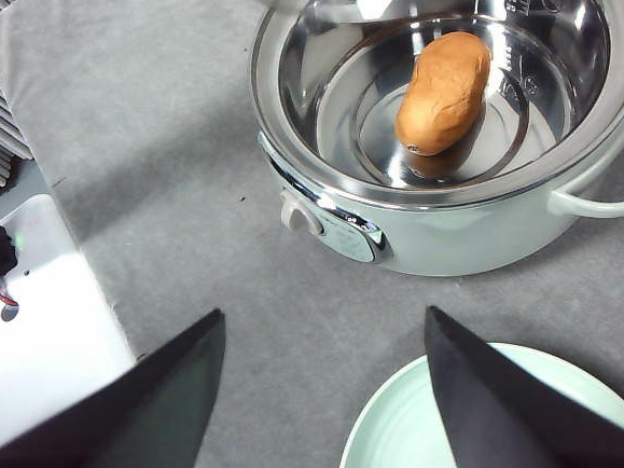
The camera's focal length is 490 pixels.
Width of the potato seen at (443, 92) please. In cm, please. 5.2
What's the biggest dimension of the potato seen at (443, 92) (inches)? 3.5
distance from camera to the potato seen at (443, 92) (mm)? 324
